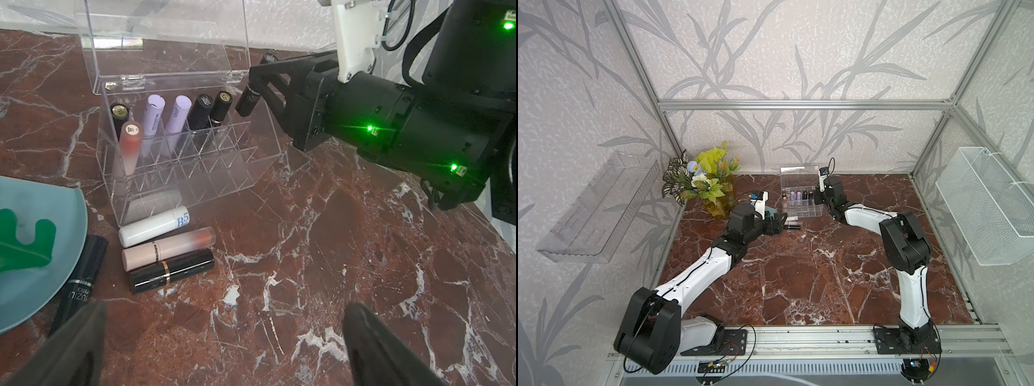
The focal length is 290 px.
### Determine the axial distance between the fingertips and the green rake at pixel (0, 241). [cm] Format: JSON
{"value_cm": 11.5}

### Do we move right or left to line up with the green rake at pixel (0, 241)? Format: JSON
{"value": "left"}

